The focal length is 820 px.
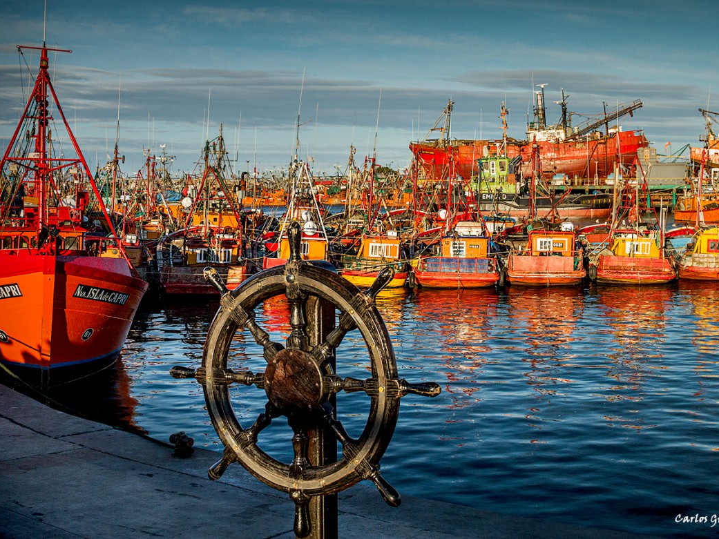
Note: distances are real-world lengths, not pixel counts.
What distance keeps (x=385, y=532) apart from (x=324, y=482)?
247cm

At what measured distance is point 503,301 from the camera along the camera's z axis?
3944 centimetres

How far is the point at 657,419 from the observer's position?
59.1 feet

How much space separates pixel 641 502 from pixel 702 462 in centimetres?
289

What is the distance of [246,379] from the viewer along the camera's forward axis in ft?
19.1

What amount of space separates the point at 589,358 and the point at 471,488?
45.1 feet

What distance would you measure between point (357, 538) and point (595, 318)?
93.5 feet

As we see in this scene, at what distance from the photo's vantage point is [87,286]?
19.1 m

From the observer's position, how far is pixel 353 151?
6982 centimetres

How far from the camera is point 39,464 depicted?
31.0 ft

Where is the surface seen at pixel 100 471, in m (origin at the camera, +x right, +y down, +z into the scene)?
(-2.93, 2.29, 9.27)

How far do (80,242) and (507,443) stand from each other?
17053mm

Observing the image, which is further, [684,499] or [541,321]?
[541,321]

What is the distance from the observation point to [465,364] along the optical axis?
24843mm

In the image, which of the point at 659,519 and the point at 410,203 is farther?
the point at 410,203

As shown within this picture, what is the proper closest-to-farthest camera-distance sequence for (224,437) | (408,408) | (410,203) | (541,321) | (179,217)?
(224,437), (408,408), (541,321), (179,217), (410,203)

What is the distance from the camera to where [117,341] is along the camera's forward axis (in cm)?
2197

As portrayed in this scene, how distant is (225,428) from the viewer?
580 centimetres

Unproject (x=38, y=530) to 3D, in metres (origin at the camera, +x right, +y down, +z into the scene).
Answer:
(-2.91, 2.37, 7.41)

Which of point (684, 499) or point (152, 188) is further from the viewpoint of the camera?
point (152, 188)

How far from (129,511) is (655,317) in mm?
30103

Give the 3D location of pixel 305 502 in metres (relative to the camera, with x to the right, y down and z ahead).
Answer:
(-0.36, 1.57, 5.55)

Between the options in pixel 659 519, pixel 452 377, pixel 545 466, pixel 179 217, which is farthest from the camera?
pixel 179 217
